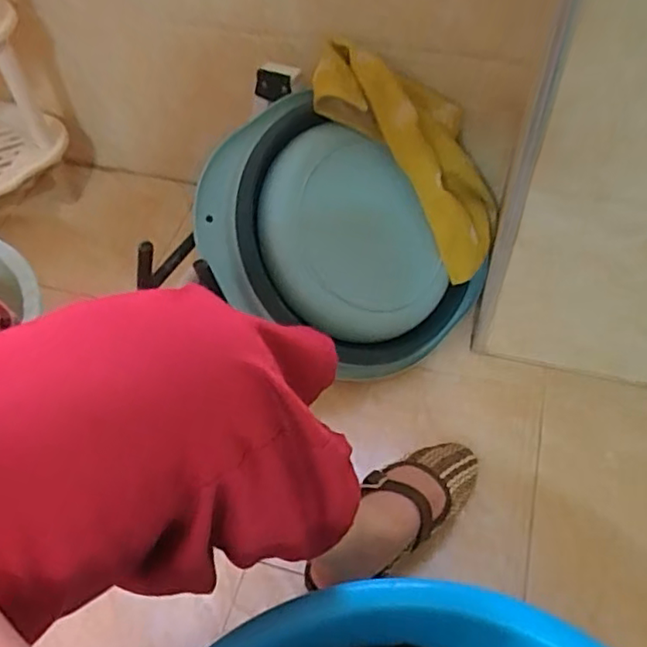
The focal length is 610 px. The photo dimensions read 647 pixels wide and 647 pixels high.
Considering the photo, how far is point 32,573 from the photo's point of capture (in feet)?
0.94

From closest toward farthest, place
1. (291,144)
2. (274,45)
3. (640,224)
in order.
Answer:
(640,224) < (291,144) < (274,45)

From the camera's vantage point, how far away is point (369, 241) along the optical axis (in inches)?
29.24

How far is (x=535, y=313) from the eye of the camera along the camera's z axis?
29.93 inches

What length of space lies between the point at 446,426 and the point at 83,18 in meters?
0.77

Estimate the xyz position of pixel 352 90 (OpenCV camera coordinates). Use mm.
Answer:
(34, -276, 722)

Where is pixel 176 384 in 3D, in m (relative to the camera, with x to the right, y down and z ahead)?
(-0.069, 0.028, 0.285)

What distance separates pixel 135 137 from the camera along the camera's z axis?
1.02 m

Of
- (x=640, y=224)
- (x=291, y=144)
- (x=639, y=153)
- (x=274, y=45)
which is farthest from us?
(x=274, y=45)

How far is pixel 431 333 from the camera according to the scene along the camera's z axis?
818 mm

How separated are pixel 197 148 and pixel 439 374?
1.803 feet

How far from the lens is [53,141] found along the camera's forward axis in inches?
37.58

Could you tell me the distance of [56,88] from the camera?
975 mm

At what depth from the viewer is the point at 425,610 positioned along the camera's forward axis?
0.49m

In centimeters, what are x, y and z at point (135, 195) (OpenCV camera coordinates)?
(-32.7, -22.3, 106.0)

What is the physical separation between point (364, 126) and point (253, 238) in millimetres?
193

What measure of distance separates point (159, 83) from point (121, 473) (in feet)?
2.65

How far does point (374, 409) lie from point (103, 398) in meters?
0.53

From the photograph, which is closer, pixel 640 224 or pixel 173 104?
pixel 640 224

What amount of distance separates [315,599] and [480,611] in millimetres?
132

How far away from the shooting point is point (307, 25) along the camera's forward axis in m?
0.76

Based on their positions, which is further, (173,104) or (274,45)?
(173,104)

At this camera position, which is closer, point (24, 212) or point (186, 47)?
point (186, 47)
